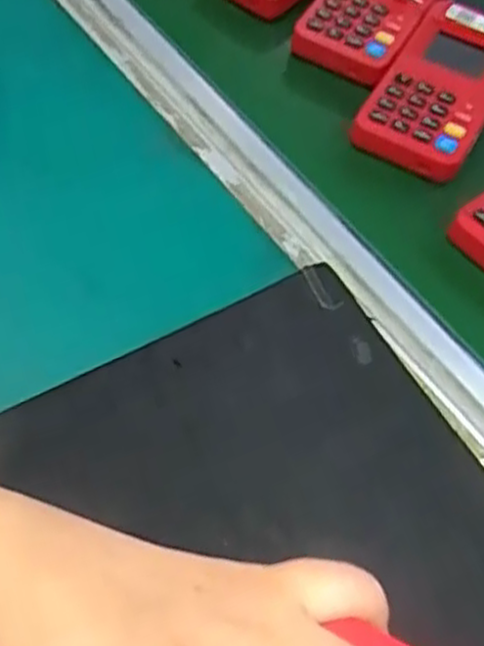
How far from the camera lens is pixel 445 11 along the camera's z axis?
0.449 m

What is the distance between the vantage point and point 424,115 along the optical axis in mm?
411

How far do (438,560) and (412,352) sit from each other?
0.094 meters

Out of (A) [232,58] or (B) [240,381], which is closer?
(B) [240,381]

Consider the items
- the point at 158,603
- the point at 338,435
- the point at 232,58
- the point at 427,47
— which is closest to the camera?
the point at 158,603

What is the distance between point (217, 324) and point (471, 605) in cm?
15.6

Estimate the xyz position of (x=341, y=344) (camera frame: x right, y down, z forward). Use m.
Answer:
(0.043, 0.010, 0.333)

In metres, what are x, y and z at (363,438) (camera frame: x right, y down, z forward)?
(0.050, 0.048, 0.313)

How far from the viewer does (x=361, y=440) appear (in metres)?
0.313

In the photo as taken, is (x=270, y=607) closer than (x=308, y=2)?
Yes

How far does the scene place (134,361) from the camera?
0.326 m

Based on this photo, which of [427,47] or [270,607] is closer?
[270,607]

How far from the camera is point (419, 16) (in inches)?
17.62

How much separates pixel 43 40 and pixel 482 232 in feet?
0.934

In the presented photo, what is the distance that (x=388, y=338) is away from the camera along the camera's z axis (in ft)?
1.140

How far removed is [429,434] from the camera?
12.52 inches

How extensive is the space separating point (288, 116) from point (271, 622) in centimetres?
31.2

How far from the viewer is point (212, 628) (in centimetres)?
19.8

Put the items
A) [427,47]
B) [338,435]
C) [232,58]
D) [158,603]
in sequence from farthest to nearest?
[232,58]
[427,47]
[338,435]
[158,603]

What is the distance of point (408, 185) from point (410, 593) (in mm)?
226

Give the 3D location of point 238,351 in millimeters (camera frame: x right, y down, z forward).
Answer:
(-2, 13, 326)

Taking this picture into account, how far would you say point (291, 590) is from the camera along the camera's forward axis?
0.214 meters
